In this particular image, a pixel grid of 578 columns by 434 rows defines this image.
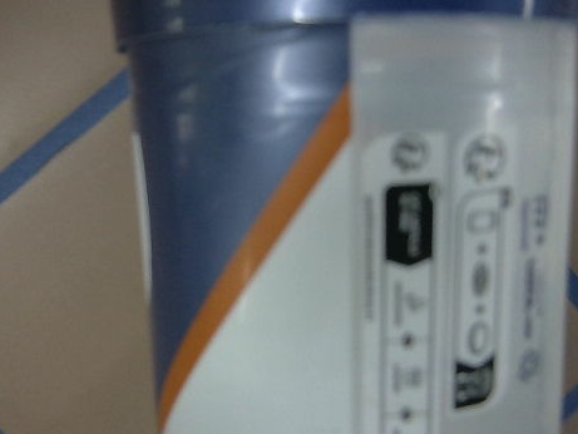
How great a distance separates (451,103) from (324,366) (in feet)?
0.14

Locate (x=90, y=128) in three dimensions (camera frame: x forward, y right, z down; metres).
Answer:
(0.243, -0.083, -0.037)

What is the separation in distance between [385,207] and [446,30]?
26 mm

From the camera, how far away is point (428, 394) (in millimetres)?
88

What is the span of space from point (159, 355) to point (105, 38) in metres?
0.18

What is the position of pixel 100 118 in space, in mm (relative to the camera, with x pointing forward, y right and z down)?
(243, -78, -41)

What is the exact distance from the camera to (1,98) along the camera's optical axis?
238 millimetres

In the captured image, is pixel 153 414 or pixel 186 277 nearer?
pixel 186 277

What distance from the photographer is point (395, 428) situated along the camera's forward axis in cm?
8.8

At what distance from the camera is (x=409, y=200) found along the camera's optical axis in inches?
3.26

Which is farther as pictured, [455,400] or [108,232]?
[108,232]

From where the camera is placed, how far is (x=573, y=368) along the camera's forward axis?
0.909ft

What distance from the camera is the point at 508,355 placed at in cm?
9.5

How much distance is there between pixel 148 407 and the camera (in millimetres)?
256

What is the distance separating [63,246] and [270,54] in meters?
0.19

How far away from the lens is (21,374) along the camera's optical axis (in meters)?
0.25

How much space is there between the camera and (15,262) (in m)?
0.24

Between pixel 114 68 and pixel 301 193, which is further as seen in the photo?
pixel 114 68

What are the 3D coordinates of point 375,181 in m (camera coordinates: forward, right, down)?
(0.082, 0.012, -0.005)

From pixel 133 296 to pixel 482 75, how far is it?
0.658 ft
